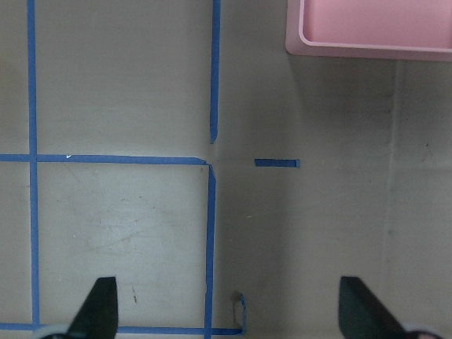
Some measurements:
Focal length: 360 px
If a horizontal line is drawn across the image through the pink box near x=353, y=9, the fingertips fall below it.
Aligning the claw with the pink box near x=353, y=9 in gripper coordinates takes 17.8 cm right and 20.4 cm up.
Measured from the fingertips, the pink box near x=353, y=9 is 43.0 cm away.
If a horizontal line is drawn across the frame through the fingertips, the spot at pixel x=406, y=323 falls below it.
